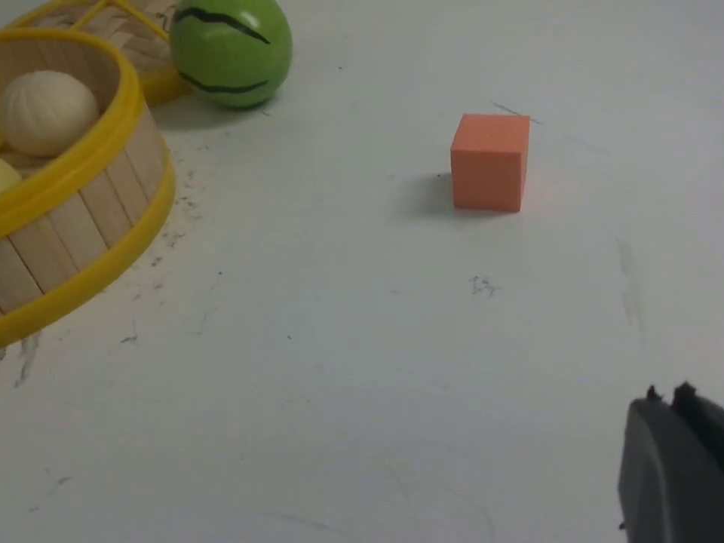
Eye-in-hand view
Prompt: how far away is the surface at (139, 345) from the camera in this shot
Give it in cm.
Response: 31.2

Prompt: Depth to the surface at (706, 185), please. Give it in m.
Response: 0.320

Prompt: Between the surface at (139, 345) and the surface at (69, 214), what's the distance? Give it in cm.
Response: 6.6

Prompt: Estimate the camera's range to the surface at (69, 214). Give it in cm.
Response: 31.5

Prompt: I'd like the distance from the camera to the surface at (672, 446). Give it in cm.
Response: 9.1

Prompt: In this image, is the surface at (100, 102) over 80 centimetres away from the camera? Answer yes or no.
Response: no

